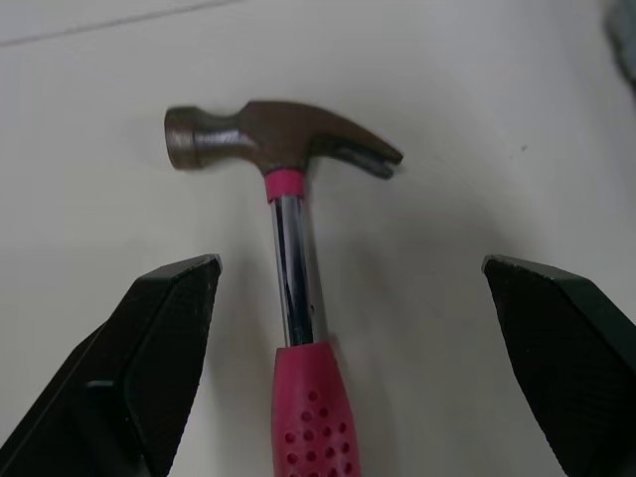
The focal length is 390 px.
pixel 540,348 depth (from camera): 7.6 centimeters
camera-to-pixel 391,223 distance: 13.0 centimeters
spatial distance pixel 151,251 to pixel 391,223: 7.6 centimeters
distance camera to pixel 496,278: 9.5 centimeters
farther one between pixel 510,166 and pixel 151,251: pixel 510,166
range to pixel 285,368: 10.5 centimeters
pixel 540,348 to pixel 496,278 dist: 2.2 centimeters
